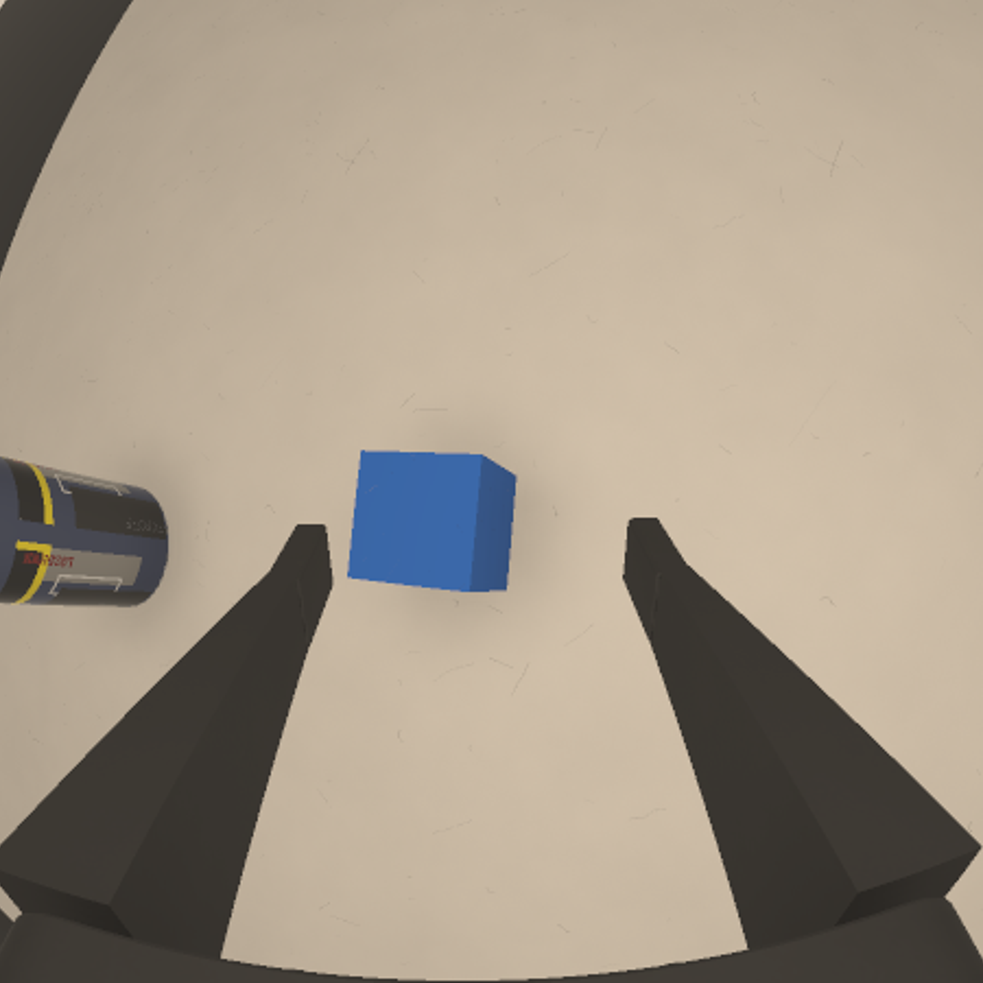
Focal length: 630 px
The gripper must shift which way to line up with the can, left or right? Format: JSON
=> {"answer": "left"}
The gripper must shift which way to line up with the block, left or right? Format: JSON
=> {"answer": "left"}
The gripper must shift which way to line up with the surface at 416,263, left or right? Format: JSON
=> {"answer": "left"}
The gripper must shift which way to line up with the surface at 405,697, left or right? Format: JSON
=> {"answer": "left"}
Estimate how far from the lens the block is. I need it in centimeters. Format: JSON
=> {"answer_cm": 20.9}
What distance along the pointing axis separates the jaws from the can, in centimeters? Format: JSON
=> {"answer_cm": 5.0}
What's the forward offset of the surface at 405,697 from the fingertips along the tool axis, in centimeters? Format: JSON
=> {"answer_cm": 5.5}
